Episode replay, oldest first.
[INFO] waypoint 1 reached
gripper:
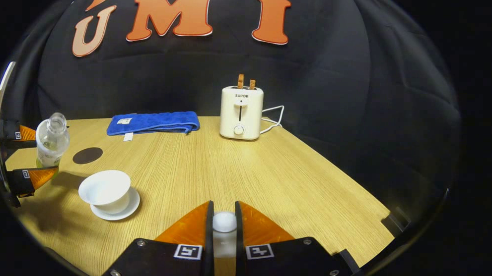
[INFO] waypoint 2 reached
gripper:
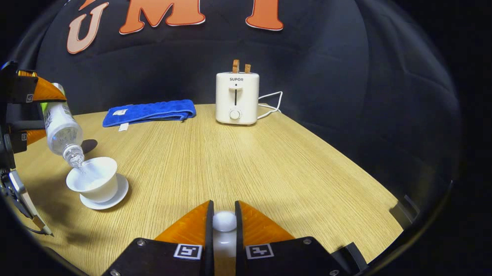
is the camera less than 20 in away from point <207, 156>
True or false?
true

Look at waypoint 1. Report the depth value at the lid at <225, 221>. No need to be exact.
5 in

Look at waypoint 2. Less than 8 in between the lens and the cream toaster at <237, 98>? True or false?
false

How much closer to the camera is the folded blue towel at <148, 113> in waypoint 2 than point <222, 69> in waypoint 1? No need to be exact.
5 in

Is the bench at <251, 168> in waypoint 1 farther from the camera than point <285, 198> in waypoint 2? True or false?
true

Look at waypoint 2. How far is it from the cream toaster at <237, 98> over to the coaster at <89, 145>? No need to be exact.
16 in

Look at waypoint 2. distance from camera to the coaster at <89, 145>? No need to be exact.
10 in

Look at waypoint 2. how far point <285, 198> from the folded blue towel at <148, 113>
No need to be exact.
19 in

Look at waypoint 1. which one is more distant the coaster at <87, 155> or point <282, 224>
the coaster at <87, 155>

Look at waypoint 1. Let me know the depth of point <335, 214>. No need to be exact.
8 in

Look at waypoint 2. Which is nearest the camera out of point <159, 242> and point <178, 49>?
point <159, 242>

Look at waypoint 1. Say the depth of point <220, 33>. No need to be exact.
19 in

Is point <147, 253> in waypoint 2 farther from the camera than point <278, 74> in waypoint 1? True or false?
false

